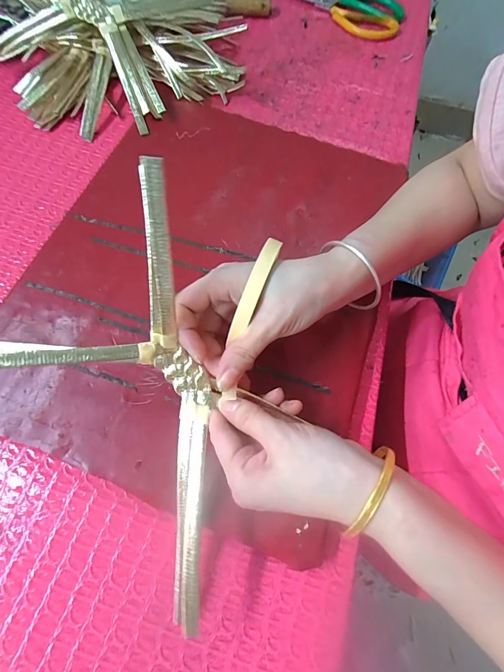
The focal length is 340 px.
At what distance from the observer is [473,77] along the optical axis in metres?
1.28

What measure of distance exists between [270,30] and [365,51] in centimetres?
14.1

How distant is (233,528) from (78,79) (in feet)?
1.72

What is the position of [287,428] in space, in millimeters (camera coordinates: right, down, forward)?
(20, 52, 192)

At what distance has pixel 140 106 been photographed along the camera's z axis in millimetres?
378

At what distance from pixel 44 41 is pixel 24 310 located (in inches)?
13.76

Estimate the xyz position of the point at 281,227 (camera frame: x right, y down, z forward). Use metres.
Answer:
(0.030, -0.109, 0.342)

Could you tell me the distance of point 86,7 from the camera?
0.39 meters

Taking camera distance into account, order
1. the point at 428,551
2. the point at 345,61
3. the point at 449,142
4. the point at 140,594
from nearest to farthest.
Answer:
the point at 428,551 < the point at 140,594 < the point at 345,61 < the point at 449,142

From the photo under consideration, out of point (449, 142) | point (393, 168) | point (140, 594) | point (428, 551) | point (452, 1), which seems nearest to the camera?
point (428, 551)

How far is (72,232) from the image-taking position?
322 millimetres

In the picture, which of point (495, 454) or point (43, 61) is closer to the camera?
point (495, 454)

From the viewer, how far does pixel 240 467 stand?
0.643 feet

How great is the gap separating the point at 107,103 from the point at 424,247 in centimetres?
40.5

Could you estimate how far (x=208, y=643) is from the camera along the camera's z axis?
232mm

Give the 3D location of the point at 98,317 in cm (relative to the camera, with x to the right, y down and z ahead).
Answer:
(-13.1, -1.6, 29.2)

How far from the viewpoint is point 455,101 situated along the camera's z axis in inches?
53.42

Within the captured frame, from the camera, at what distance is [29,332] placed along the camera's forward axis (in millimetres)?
284

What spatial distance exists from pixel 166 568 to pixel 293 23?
68.9cm

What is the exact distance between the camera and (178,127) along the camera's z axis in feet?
1.25

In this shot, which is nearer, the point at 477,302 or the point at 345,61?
the point at 477,302

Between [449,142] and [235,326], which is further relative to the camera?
[449,142]

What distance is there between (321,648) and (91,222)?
0.39 m
